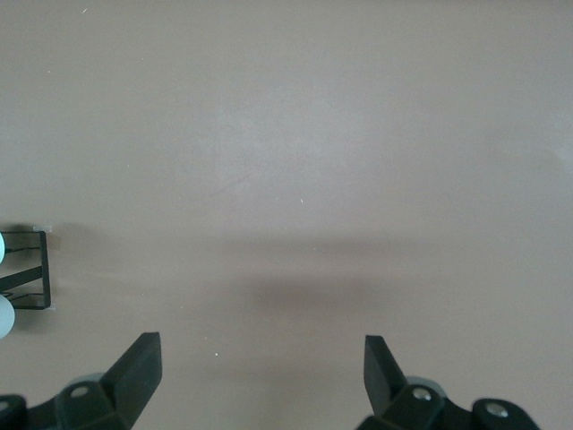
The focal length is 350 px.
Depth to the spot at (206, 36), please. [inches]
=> 21.2 in
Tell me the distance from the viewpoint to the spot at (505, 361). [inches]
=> 22.9 in
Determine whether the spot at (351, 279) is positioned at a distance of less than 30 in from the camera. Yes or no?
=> yes
